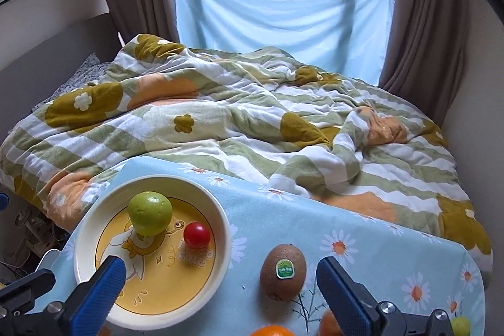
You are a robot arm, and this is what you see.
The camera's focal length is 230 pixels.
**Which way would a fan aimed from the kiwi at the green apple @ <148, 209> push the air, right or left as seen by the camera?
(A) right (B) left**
B

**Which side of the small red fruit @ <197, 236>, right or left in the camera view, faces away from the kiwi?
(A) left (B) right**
A

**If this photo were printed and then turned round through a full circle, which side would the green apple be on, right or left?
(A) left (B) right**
A

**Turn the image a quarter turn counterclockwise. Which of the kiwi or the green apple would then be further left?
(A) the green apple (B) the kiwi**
A

